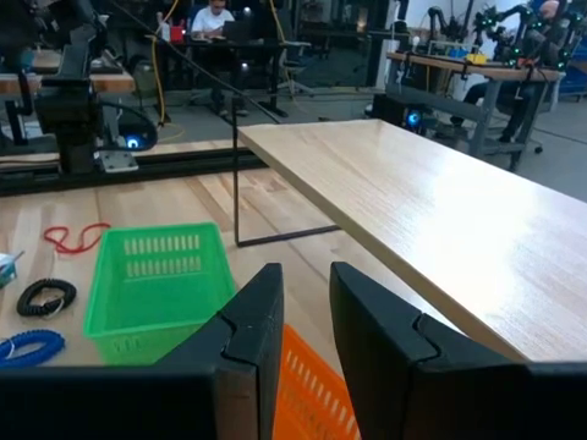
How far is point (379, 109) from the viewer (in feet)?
11.800

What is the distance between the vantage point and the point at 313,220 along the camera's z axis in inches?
22.45

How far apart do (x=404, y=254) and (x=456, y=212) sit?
0.082 metres

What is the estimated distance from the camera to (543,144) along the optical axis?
3.913m

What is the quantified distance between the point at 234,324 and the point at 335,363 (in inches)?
11.44

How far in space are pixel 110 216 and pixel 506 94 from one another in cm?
333.2

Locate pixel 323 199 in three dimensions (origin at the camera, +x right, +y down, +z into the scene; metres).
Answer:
(0.022, -0.015, 0.291)

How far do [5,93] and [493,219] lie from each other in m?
1.575

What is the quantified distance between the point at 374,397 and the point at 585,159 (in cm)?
441.5

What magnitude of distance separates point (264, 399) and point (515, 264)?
0.673 feet

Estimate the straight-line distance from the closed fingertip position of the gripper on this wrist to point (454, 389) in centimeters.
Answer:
6.2

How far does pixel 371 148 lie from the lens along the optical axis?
0.409 m

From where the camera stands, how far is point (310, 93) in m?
4.274

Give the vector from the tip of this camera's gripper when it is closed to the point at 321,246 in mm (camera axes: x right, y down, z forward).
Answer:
(28, 15, 400)

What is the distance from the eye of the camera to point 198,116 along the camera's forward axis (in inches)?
144.25

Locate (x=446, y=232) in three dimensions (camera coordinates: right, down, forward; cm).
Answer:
(9.6, 0.8, 25.4)

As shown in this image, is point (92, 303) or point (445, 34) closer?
point (92, 303)

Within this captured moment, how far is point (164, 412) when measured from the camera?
0.036 m

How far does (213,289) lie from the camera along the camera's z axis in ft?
1.324

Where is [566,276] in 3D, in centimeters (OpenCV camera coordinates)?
(14.8, 3.1, 22.0)

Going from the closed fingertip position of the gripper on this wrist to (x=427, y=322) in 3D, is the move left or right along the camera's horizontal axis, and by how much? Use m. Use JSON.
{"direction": "right", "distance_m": 0.018}

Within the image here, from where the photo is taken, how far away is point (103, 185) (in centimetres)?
61.7

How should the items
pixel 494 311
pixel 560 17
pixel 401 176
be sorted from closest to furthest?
pixel 494 311
pixel 401 176
pixel 560 17

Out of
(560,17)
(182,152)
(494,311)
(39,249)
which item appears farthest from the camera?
(560,17)

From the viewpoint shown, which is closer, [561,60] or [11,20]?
[11,20]

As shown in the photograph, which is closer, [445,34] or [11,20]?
[11,20]

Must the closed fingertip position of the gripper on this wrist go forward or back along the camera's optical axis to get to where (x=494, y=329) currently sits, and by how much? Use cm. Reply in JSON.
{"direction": "forward", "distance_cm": 6.7}
